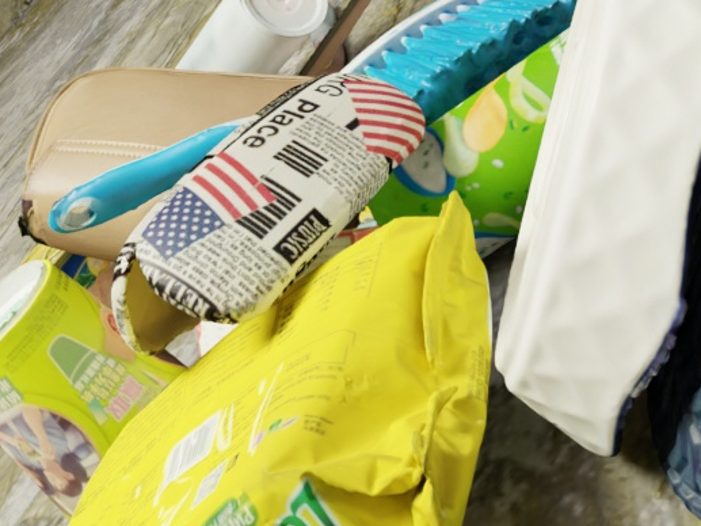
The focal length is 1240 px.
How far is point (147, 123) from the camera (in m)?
0.713
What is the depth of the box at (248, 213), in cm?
53.9
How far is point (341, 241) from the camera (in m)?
0.594
